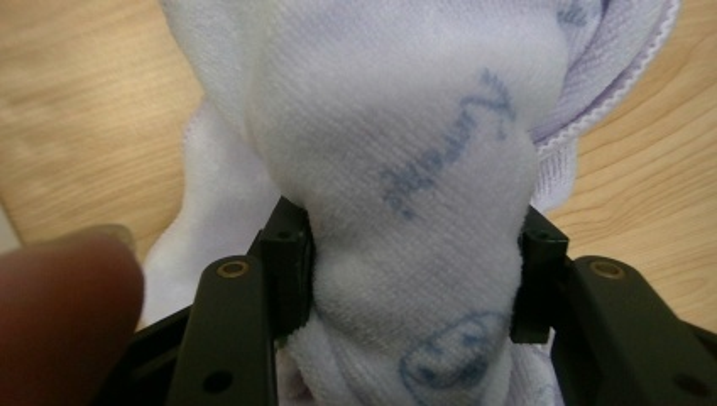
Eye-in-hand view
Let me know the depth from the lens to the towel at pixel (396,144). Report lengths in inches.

2.8 inches

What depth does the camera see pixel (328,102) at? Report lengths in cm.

7.1 centimeters

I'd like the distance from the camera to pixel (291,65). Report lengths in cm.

7.2 centimeters

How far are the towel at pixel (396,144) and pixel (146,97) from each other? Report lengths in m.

0.117 meters

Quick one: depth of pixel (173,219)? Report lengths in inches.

5.9 inches

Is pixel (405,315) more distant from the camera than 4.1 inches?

no

